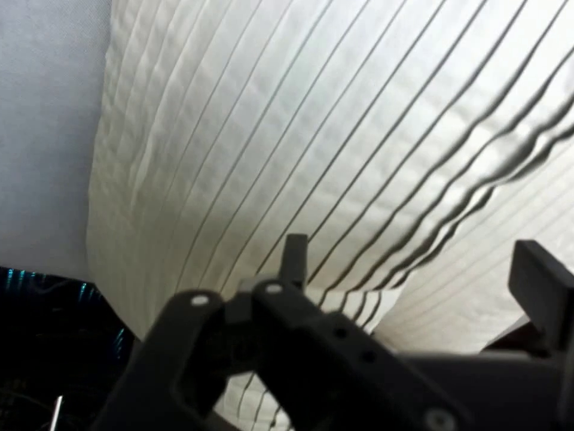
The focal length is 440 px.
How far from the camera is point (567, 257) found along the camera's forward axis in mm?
344

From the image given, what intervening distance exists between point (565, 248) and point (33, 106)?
43.4 centimetres

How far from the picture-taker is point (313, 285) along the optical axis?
0.229 m

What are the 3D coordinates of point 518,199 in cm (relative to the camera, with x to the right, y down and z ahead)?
(18.1, -1.2, 33.2)

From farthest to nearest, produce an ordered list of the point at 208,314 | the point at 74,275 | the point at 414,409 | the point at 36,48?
the point at 74,275, the point at 36,48, the point at 208,314, the point at 414,409

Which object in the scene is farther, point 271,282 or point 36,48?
point 36,48

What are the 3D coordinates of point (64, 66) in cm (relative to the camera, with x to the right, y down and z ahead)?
(-16.1, -10.9, 33.3)

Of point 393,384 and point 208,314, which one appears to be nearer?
point 393,384

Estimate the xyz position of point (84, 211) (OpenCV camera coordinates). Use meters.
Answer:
(-0.197, -0.004, 0.445)

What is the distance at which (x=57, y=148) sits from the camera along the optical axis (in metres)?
0.385

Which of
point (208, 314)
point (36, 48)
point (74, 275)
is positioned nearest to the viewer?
point (208, 314)

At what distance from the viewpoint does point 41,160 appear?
390 mm

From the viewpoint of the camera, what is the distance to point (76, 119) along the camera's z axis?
1.205ft

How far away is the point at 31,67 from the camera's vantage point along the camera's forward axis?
0.330 meters

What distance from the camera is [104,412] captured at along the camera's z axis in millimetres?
81

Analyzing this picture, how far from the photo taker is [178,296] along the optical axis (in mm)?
116

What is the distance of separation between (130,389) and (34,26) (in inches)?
12.18

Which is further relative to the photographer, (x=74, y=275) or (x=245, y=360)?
(x=74, y=275)

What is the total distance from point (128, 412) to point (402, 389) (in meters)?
0.048

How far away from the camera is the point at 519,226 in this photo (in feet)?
1.117

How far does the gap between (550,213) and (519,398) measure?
0.975 feet

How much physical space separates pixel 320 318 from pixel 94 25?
30.0 centimetres

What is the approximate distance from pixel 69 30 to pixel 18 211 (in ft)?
0.640
